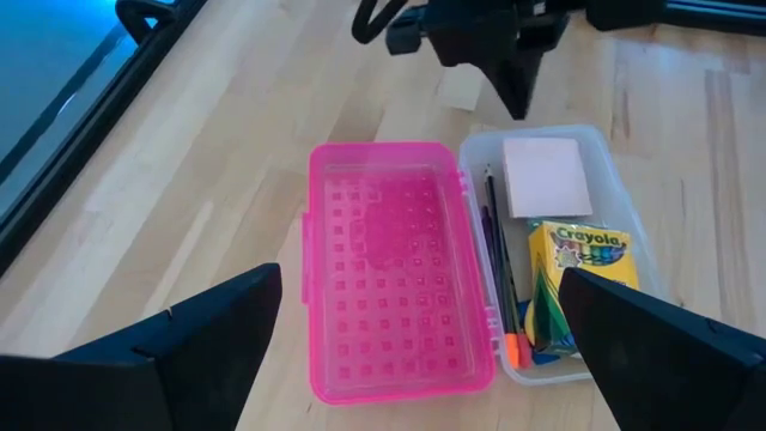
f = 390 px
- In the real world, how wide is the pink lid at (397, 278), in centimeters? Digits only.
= 14.7
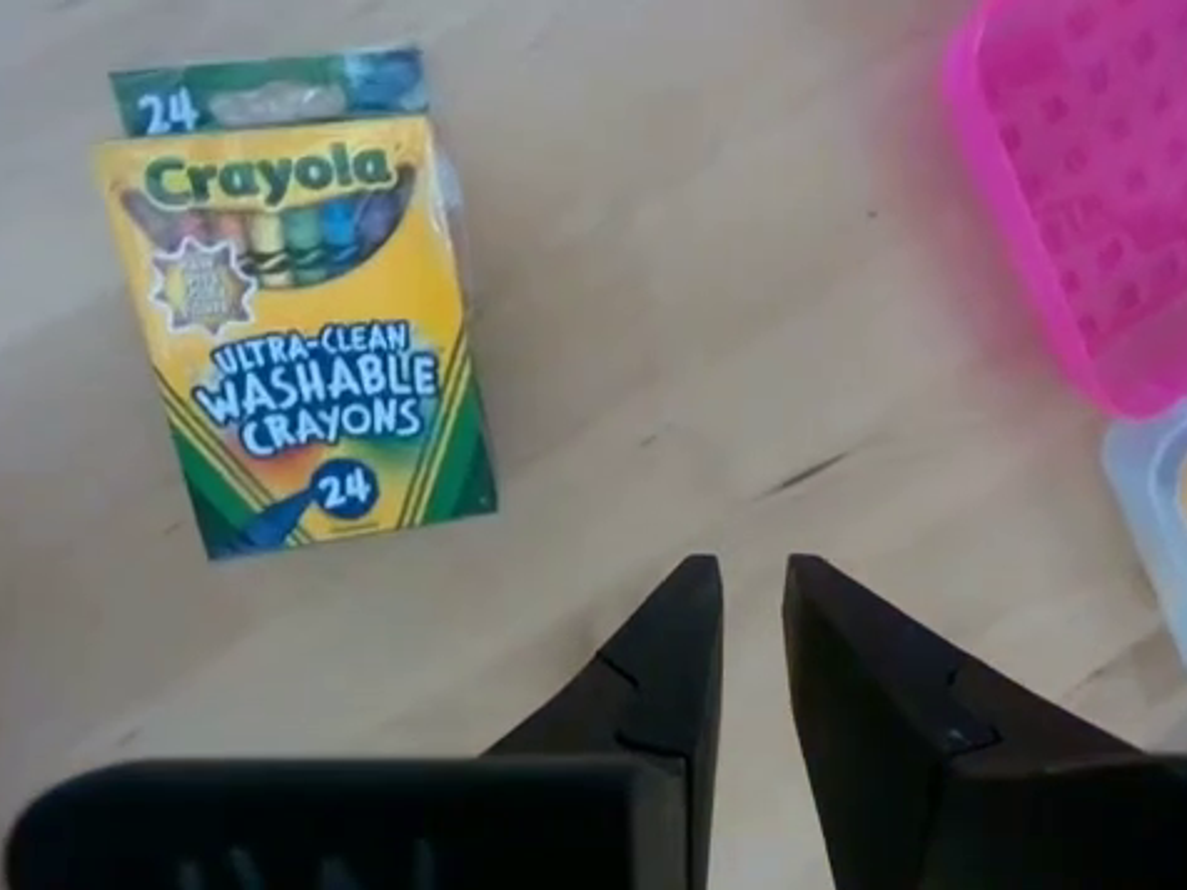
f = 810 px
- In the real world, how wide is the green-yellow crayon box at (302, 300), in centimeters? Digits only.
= 7.1
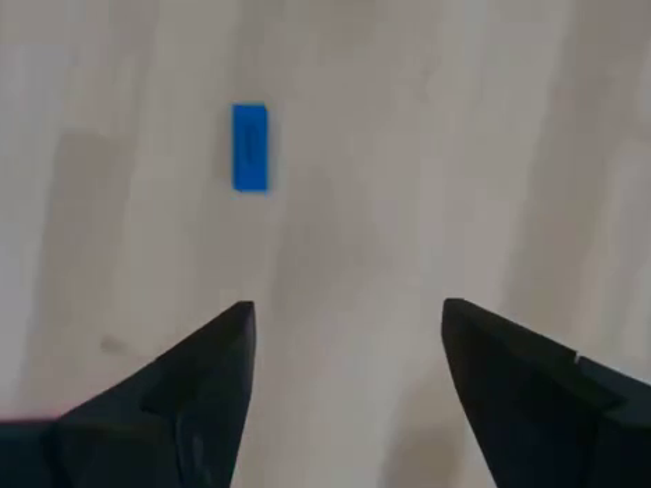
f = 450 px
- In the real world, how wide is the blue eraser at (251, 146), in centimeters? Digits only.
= 2.2
